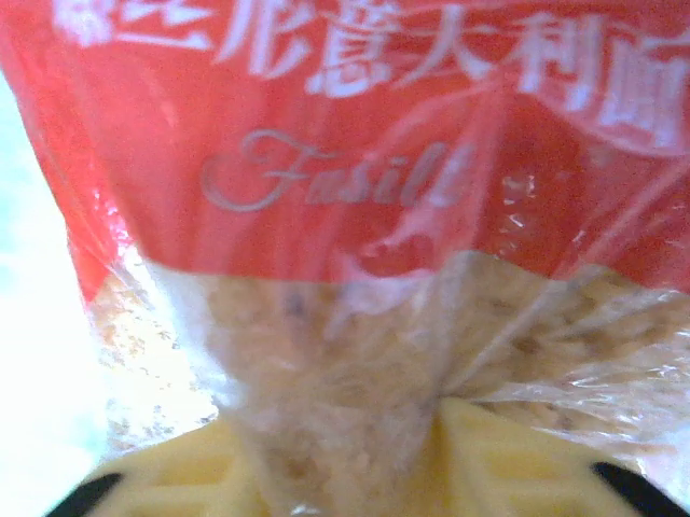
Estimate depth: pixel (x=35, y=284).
124 millimetres
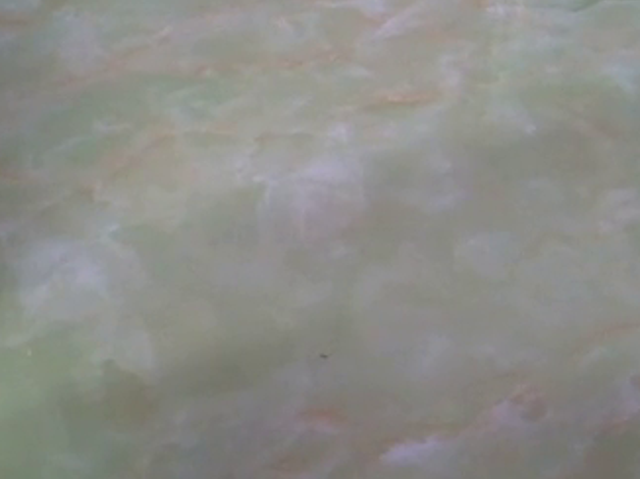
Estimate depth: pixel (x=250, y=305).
206 millimetres
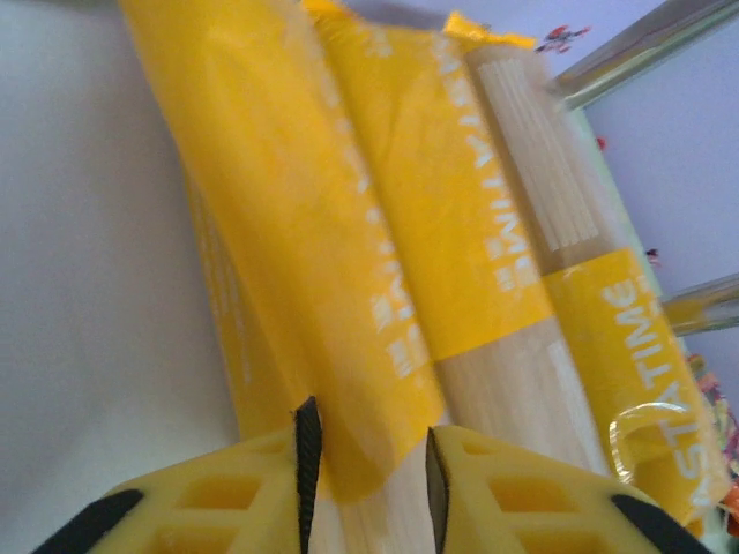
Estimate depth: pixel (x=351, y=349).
123 millimetres
